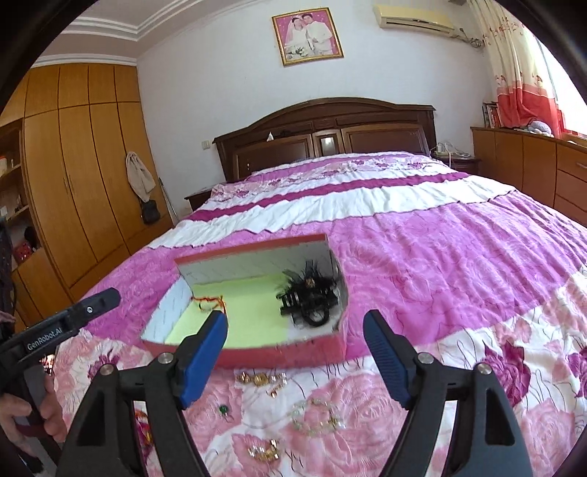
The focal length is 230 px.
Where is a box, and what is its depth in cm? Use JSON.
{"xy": [247, 275], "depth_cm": 36.6}
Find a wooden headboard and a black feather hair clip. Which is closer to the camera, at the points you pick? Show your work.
Wooden headboard: at (327, 126), depth ~ 168.3 cm
Black feather hair clip: at (308, 298), depth ~ 27.5 cm
Depths: 27.5 < 168.3
Closer: black feather hair clip
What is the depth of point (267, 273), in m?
0.358
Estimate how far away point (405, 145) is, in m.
1.546
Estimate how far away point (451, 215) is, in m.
0.441
